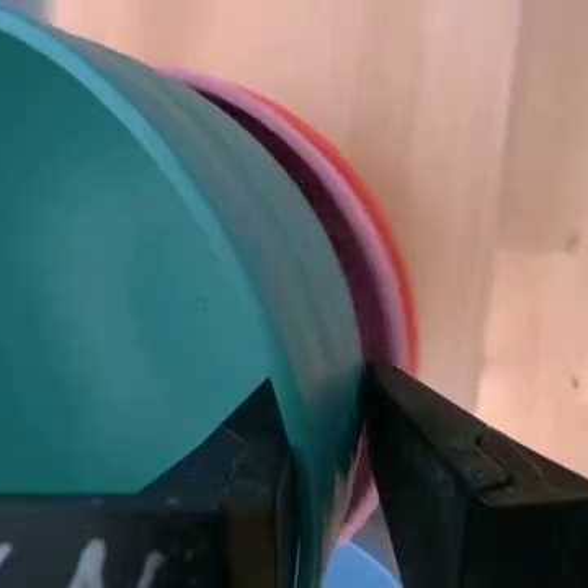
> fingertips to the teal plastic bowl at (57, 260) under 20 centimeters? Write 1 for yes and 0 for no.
1
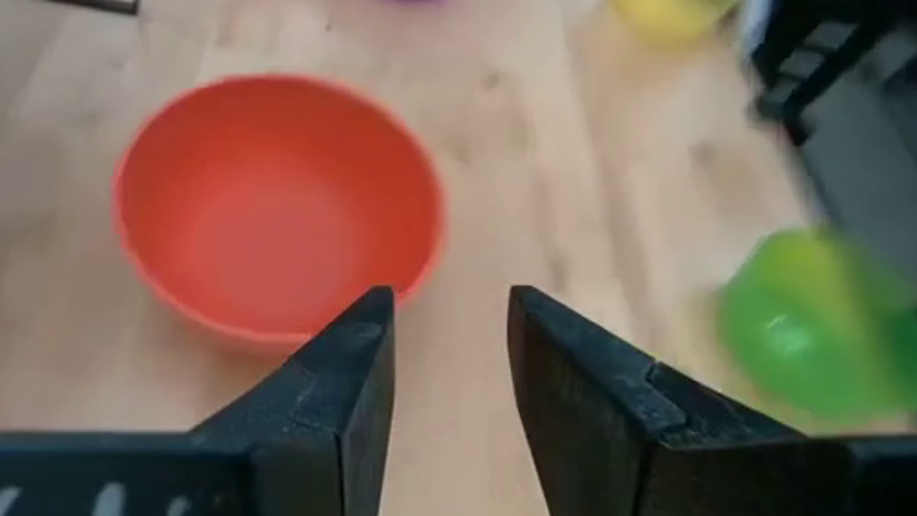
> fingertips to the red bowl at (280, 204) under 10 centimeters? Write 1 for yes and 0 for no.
0
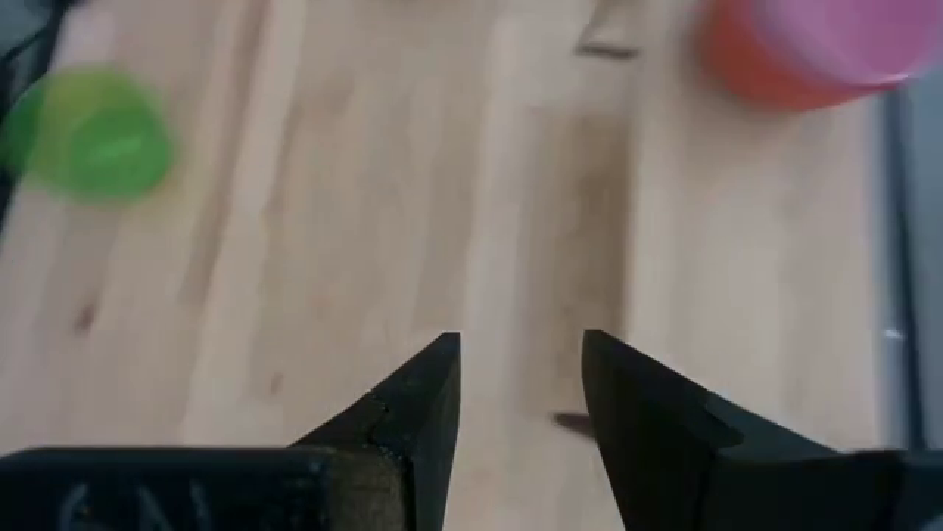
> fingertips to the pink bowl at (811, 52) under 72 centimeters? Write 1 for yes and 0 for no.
1
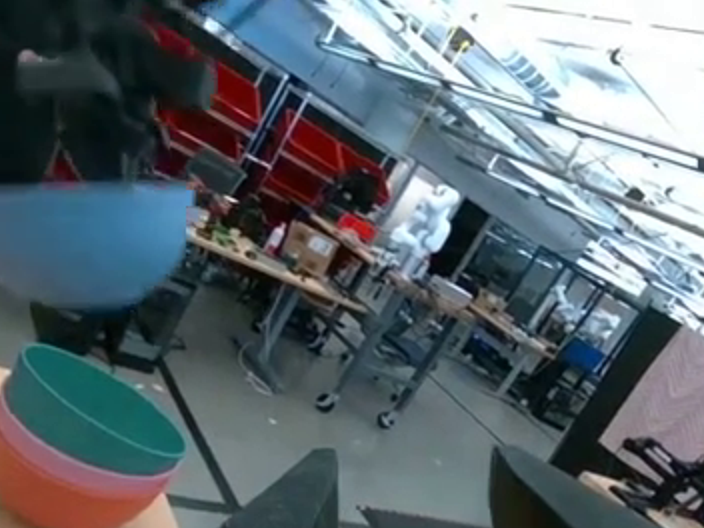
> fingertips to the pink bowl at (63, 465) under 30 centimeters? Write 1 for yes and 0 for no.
0
